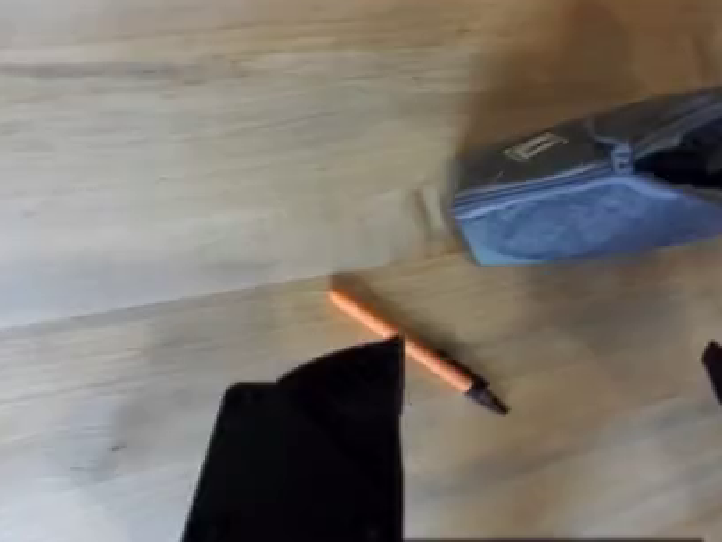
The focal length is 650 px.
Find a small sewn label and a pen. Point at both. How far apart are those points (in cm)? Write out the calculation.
Small sewn label: at (521, 152), depth ≈ 41.1 cm
Pen: at (444, 369), depth ≈ 42.6 cm
Difference in the image plane ≈ 14.7 cm
Depth difference = 42.6 - 41.1 = 1.5 cm
Distance = √(difference in the image plane² + depth difference²) = √(14.7² + 1.5²) = 14.8 cm
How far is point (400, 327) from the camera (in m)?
0.424
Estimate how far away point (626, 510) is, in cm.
49.3
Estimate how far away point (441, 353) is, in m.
0.431
